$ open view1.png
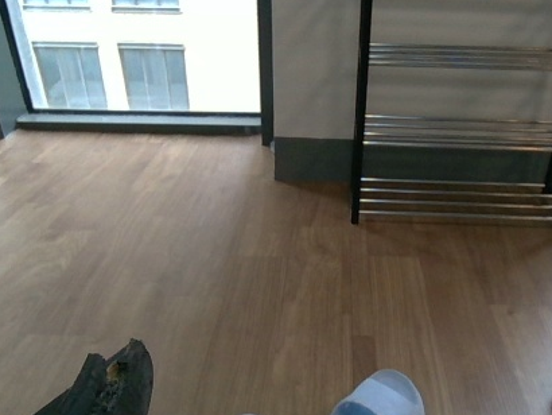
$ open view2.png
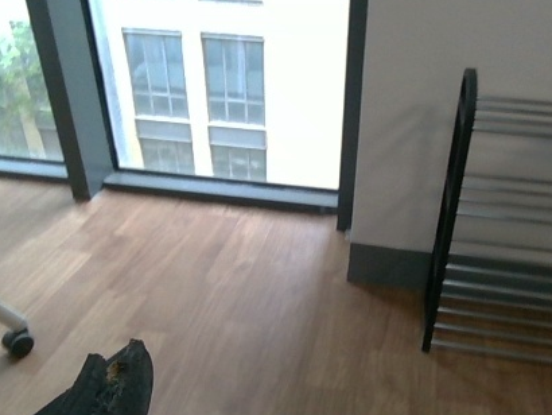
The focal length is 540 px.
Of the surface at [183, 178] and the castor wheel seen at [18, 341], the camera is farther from the surface at [183, 178].
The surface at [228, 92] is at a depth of 158.0cm.
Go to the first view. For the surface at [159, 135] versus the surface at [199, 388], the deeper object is the surface at [159, 135].
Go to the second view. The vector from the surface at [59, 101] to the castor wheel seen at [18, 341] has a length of 70.1cm.
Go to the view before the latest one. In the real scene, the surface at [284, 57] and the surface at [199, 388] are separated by 78.4cm, point to point.
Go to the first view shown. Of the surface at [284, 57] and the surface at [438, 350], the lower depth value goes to the surface at [438, 350].
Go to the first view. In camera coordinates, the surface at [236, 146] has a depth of 159.1cm.
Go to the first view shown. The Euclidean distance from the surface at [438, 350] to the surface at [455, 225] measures 39.7cm.
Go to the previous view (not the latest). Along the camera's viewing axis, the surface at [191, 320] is 89.4cm out.
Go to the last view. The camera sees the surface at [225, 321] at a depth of 109.5cm.
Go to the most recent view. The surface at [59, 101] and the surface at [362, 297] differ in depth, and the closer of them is the surface at [362, 297].
